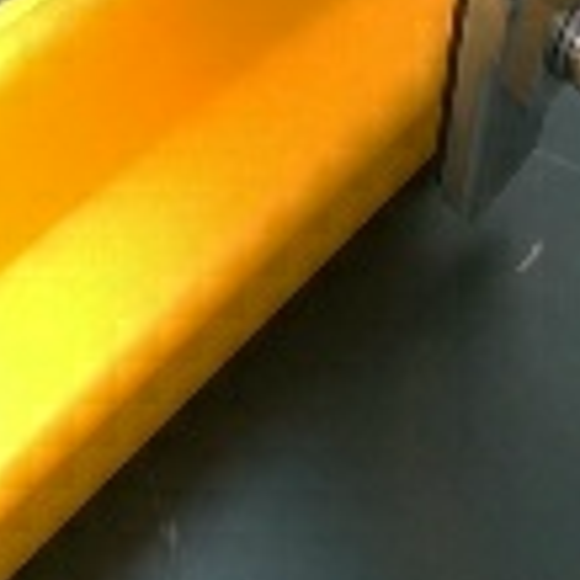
The point at (337, 577) is at a depth of 4.9 in.
A string stretched from the point at (337, 577) to the point at (300, 449) would measure 0.6 in.
Along the camera's viewing axis, the point at (508, 66) is 4.8 in out.
The distance separating the point at (524, 375) and the point at (508, 66) is roughly 1.5 in.
In this image, the depth of the point at (524, 375) is roughly 5.3 in.
The distance from the camera to the point at (300, 449) is 5.2 in.
The photo places the point at (572, 540) at a depth of 4.9 in.
From where the picture was taken, the point at (444, 572) is about 4.8 in away.
